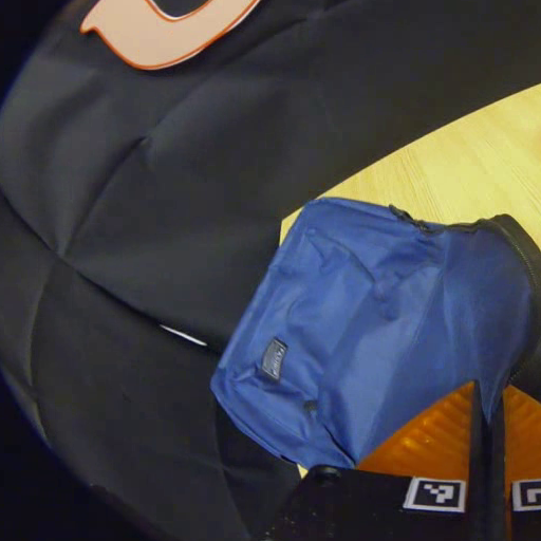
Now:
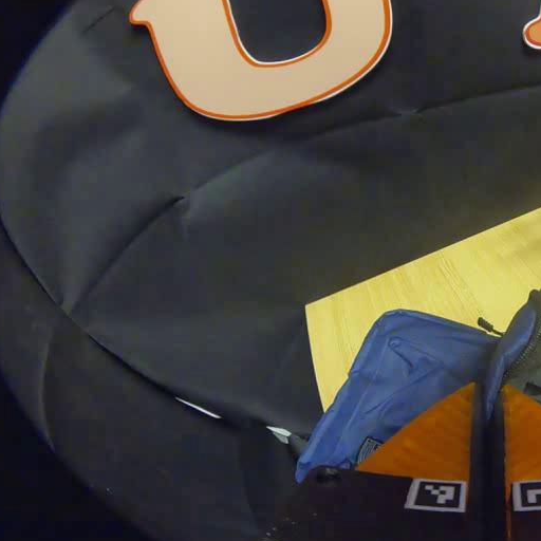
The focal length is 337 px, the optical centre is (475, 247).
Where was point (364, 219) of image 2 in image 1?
[307, 122]
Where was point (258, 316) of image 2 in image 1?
[236, 234]
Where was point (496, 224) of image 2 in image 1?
[461, 114]
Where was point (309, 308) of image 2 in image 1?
[283, 223]
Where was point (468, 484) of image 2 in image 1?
on the gripper
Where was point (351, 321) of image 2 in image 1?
hidden
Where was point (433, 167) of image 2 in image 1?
[361, 59]
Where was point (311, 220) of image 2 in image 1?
[257, 132]
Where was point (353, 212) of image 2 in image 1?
[295, 118]
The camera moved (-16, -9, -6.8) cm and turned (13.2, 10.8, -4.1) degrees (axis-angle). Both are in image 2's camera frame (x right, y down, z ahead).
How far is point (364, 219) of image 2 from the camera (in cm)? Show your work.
In image 1: (307, 122)
Lens distortion: too large to triangulate
Depth by eye ≈ 50.4 cm
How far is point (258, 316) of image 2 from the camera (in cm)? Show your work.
In image 1: (236, 234)
Lens distortion: too large to triangulate
Depth by eye ≈ 49.4 cm
